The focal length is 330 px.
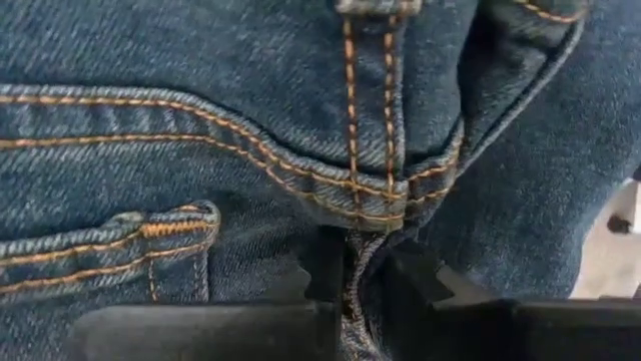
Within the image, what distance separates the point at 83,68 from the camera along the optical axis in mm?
68

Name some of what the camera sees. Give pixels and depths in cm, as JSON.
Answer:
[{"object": "jeans", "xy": [358, 263], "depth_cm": 8.7}]

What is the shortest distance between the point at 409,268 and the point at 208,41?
66mm

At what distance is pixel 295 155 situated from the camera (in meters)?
0.079

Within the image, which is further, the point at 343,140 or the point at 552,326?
the point at 343,140

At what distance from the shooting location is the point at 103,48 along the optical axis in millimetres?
67

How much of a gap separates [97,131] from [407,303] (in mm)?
77

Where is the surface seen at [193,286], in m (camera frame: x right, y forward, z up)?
(-0.037, 0.091, -0.029)

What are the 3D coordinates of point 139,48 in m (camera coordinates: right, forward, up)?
(-0.039, 0.068, 0.029)

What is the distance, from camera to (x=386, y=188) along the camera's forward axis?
79 mm

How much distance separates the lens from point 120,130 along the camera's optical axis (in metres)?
0.074

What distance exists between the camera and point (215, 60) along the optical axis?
0.071m

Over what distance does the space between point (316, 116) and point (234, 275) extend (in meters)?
0.052

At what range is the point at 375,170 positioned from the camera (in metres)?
0.078

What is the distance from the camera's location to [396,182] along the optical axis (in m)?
0.079

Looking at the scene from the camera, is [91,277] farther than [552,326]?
Yes
